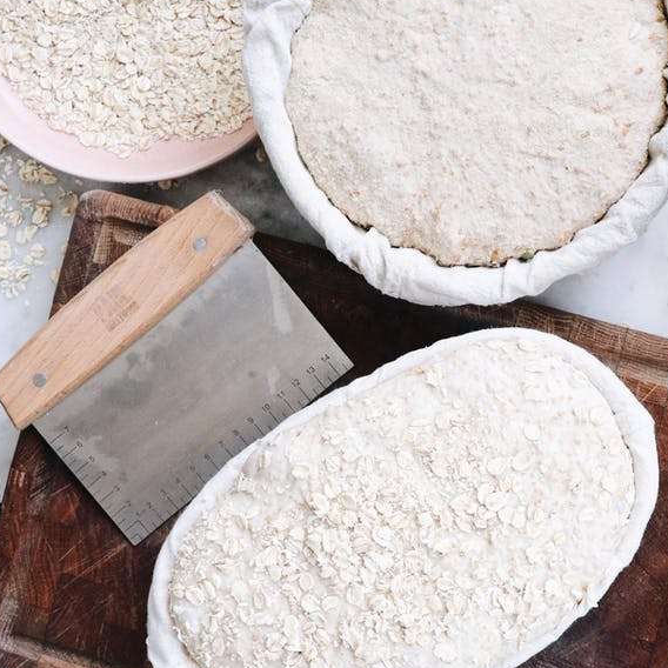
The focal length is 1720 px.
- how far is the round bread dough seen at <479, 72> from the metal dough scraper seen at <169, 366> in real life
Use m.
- 0.211m
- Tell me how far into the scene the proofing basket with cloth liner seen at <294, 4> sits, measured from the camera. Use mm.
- 835mm
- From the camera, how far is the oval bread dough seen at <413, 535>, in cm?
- 79.5cm
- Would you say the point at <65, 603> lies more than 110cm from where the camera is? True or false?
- False
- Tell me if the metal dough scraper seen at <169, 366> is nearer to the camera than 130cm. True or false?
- True
